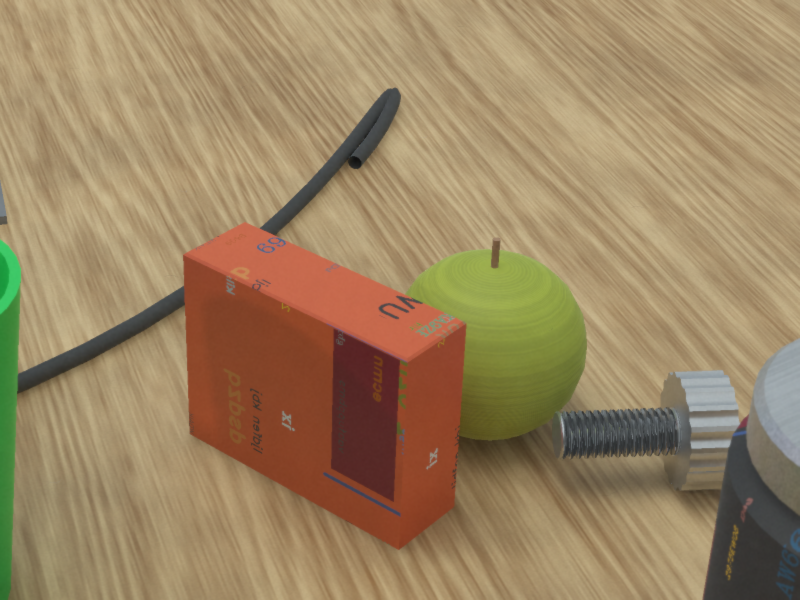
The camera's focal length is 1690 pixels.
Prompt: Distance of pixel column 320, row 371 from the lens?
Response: around 20.0 inches

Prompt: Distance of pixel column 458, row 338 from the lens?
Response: around 19.7 inches

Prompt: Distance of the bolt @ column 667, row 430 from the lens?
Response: around 21.1 inches

